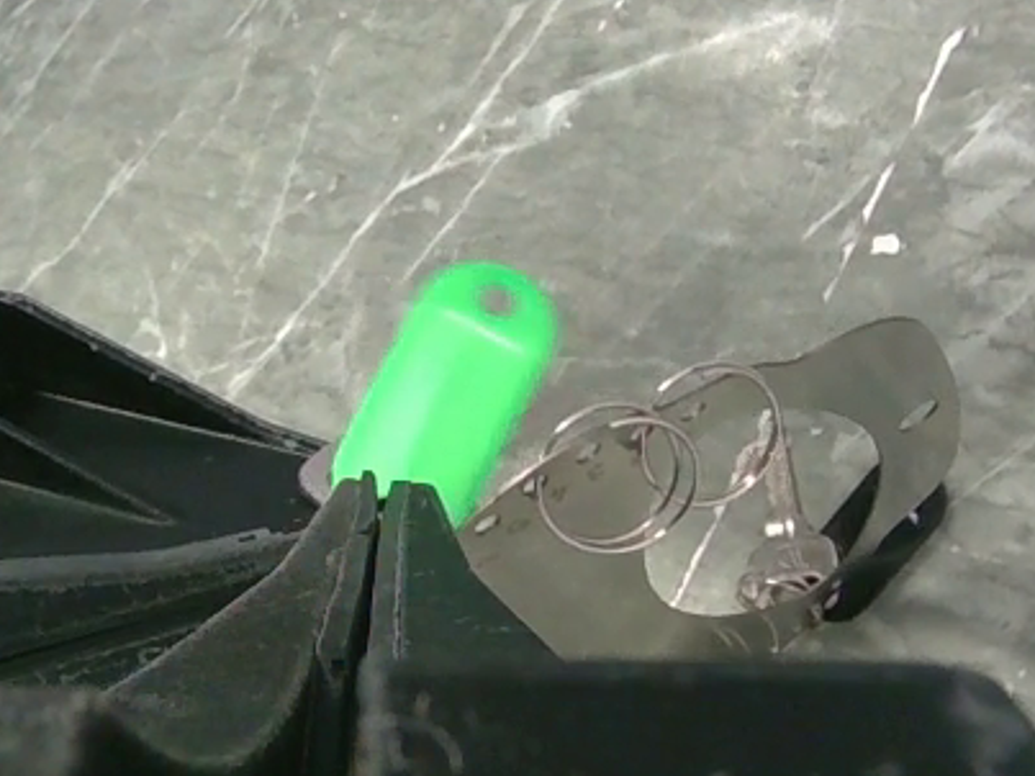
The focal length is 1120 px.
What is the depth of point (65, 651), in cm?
15.0
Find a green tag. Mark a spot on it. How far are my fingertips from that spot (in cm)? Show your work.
Where the fingertips would meet: at (390, 507), depth ~ 14.9 cm
Green tag: at (471, 353), depth ~ 16.6 cm
Ahead = object depth - fingertip depth = 16.6 - 14.9 = 1.7 cm
Right of the fingertips ~ 1.1 cm
Down from the fingertips ~ -2.1 cm
Straight-line distance = sqrt(ahead**2 + right**2 + down**2) = sqrt(1.7**2 + 1.1**2 + (-2.1)**2) = 2.9 cm
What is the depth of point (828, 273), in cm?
31.2
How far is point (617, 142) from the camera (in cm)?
35.9
